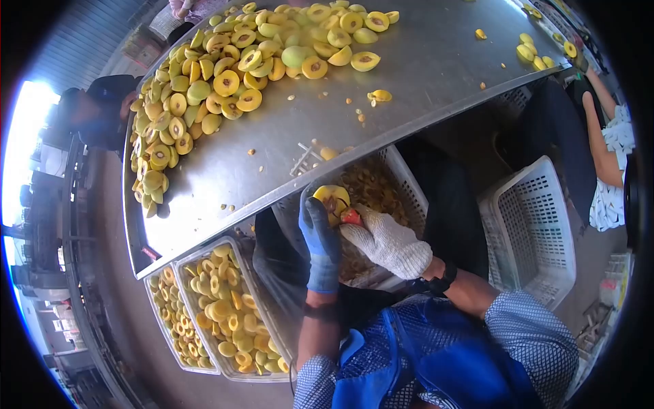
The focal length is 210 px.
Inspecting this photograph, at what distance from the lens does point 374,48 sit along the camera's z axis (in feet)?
1.442

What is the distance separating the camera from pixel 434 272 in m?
0.273

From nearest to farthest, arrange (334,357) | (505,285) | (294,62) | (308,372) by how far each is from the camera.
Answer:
1. (308,372)
2. (334,357)
3. (294,62)
4. (505,285)

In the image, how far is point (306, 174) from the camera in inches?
14.23

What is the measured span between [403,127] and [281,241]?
1.191 feet

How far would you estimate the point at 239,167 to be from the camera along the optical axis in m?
0.458

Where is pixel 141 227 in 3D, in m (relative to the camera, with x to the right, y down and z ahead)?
(-0.676, 0.093, 0.558)

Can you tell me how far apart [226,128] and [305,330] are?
1.674 ft

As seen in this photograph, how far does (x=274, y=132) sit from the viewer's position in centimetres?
44.7

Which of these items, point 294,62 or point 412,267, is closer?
point 412,267

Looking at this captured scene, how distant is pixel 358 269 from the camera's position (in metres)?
0.735

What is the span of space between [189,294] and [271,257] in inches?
20.35

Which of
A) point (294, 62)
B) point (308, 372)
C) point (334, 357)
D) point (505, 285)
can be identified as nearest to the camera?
point (308, 372)

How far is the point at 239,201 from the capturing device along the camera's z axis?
0.444 metres

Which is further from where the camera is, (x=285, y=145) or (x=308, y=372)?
(x=285, y=145)

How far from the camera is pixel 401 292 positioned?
1.402 ft

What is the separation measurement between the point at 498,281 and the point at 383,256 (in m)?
0.631

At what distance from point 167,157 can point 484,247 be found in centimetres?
84.3

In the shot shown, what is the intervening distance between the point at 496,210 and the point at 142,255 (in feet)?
3.783

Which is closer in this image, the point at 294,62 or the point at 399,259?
the point at 399,259

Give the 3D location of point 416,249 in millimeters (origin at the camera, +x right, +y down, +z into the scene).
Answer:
(137, 68, 277)

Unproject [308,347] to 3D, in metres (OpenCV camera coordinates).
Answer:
(-0.024, 0.248, 0.294)

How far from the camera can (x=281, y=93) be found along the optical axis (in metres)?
0.466
